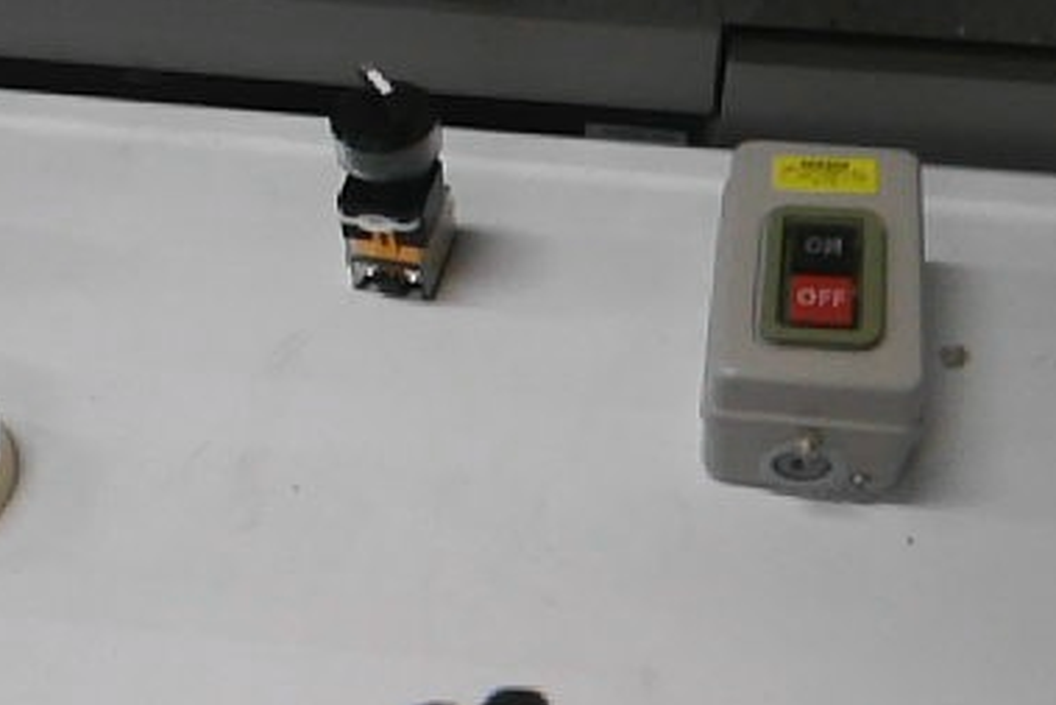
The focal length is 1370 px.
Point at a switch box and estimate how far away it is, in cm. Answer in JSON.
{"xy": [817, 321], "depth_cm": 37.7}
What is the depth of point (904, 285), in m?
0.385
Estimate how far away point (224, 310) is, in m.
0.470
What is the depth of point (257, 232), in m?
0.494
